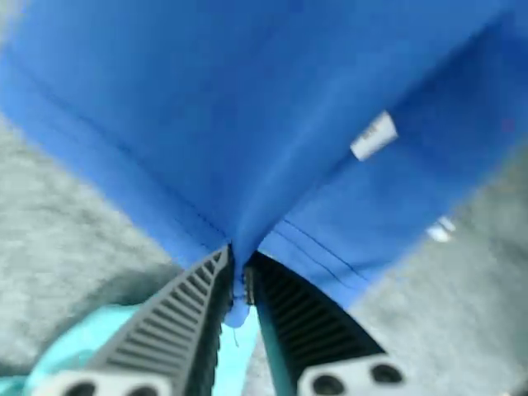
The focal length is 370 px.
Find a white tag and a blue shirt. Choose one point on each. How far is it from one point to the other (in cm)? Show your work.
White tag: pixel (373, 136), depth ≈ 13.6 cm
Blue shirt: pixel (272, 108), depth ≈ 13.4 cm
Gap across the image ≈ 3.8 cm
Depth gap = 13.6 − 13.4 = 0.2 cm
Distance = √(gap across the image² + depth gap²) = √(3.8² + 0.2²) = 3.8 cm
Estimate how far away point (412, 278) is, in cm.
16.5
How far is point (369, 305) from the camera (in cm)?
17.1
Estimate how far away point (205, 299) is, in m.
0.101
